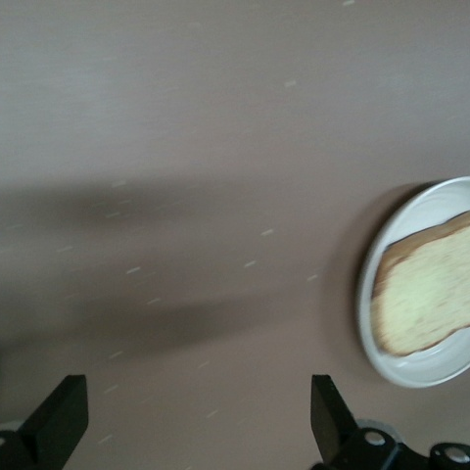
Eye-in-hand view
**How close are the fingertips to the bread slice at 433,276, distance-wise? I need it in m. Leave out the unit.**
0.275

